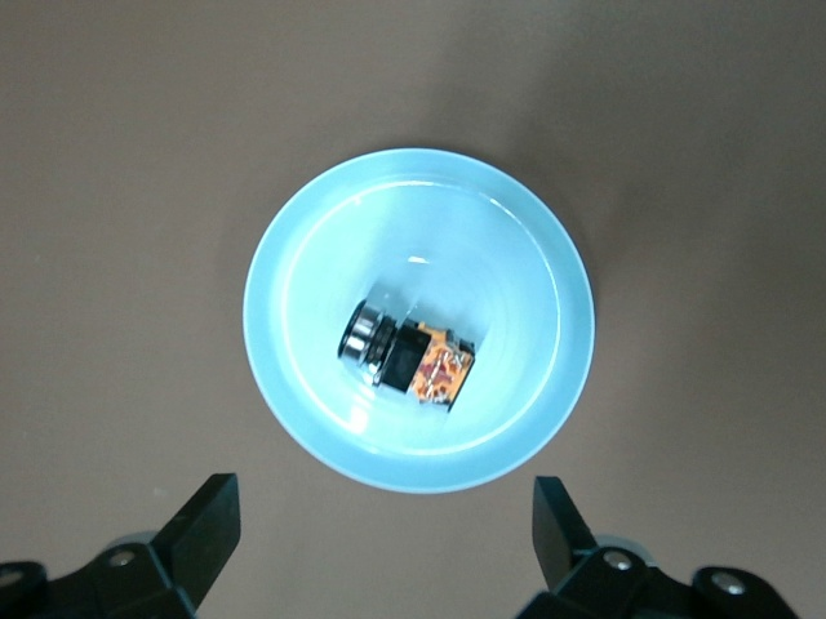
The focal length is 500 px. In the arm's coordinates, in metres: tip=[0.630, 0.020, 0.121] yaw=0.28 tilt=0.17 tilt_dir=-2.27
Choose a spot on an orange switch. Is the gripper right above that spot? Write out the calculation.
Orange switch: pixel (407, 355)
Where the gripper would land: (423, 402)
Error right in the picture ≈ -0.008 m
Error up in the picture ≈ 0.025 m
Picture right, in the arm's axes = (cos(yaw), sin(yaw)) = (cos(0.28), sin(0.28)) = (0.961, 0.276)
Picture up, in the arm's axes = (-sin(yaw), cos(yaw)) = (-0.276, 0.961)
Move = error right * picture right + error up * picture up = -0.008 * (0.961, 0.276) + 0.025 * (-0.276, 0.961) = (-0.015, 0.022) m
New position = tip + move = (0.630, 0.020) + (-0.015, 0.022) = (0.615, 0.042) m
Distance to move = sqrt((-0.015)^2 + 0.022^2) = 0.027 m
Lined up (within 0.02 m)? 0.027 >= 0.02, so no
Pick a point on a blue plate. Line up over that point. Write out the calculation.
Blue plate: pixel (267, 301)
Where the gripper would land: (423, 402)
Error right in the picture ≈ -0.089 m
Error up in the picture ≈ 0.049 m
Picture right, in the arm's axes = (cos(yaw), sin(yaw)) = (cos(0.28), sin(0.28)) = (0.961, 0.276)
Picture up, in the arm's axes = (-sin(yaw), cos(yaw)) = (-0.276, 0.961)
Move = error right * picture right + error up * picture up = -0.089 * (0.961, 0.276) + 0.049 * (-0.276, 0.961) = (-0.099, 0.023) m
New position = tip + move = (0.630, 0.020) + (-0.099, 0.023) = (0.531, 0.043) m
Distance to move = sqrt((-0.099)^2 + 0.023^2) = 0.102 m
Lined up before moving (within 0.02 m)? 0.102 >= 0.02, so no
